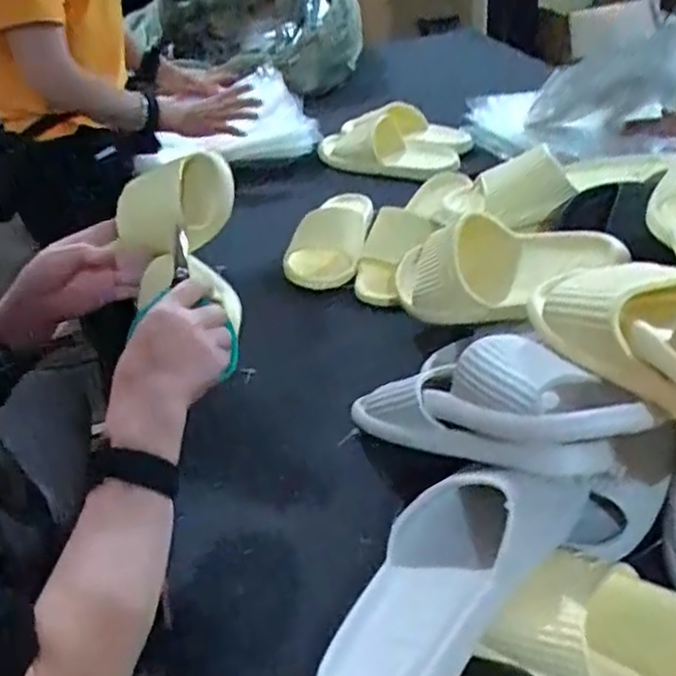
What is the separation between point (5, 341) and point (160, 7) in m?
1.333

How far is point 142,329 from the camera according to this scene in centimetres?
56.2

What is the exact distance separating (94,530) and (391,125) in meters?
0.993

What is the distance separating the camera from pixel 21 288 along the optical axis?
2.244 ft

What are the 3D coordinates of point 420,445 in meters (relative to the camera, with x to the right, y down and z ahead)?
(0.069, 0.090, 0.574)

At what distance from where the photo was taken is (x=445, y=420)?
550mm

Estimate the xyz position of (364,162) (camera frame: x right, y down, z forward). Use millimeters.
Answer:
(46, -299, 1165)

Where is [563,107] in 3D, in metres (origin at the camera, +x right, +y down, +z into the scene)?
(0.382, -0.390, 1.159)

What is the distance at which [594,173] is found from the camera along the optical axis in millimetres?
835

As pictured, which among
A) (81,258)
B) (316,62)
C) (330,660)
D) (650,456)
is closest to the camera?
(330,660)

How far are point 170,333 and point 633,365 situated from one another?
13.80 inches

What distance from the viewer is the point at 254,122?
3.821 ft

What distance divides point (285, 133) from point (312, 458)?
2.461ft

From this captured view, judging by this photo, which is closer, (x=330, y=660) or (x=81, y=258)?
(x=330, y=660)

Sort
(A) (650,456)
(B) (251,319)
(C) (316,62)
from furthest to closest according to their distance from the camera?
(C) (316,62)
(B) (251,319)
(A) (650,456)

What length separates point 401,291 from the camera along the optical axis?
2.592 ft

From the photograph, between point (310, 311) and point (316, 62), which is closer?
point (310, 311)

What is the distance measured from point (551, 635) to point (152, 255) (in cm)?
51.1

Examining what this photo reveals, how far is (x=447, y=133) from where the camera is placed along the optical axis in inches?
54.59

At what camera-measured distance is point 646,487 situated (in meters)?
0.530

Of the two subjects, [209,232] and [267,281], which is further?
[267,281]

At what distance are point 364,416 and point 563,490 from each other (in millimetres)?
198

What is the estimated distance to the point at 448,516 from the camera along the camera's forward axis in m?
0.587
